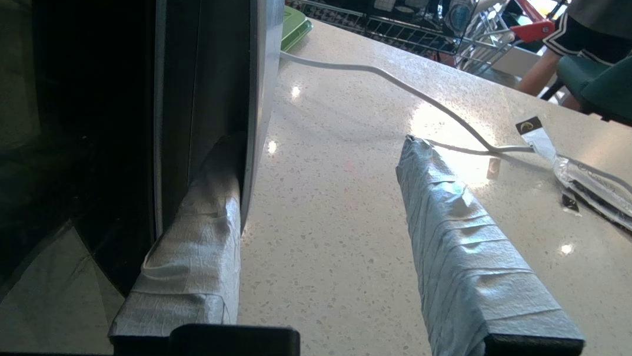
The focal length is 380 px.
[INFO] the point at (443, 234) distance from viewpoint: 3.8 in.
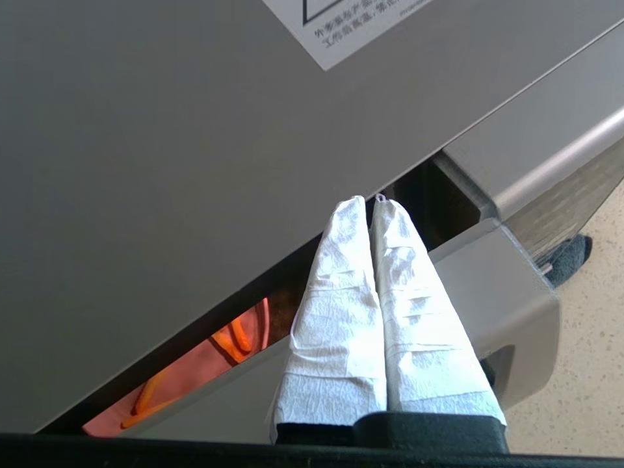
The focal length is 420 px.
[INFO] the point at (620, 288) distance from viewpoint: 14.4 in.
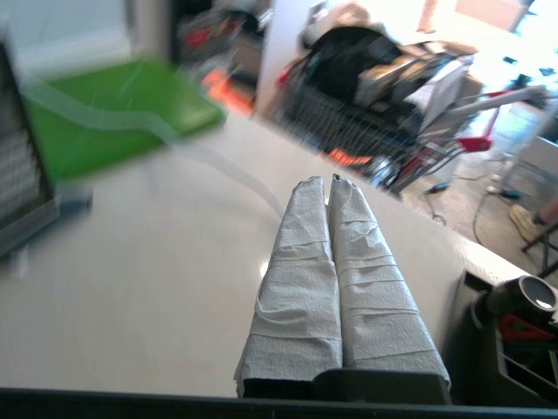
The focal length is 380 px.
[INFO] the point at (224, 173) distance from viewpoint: 28.8 in.
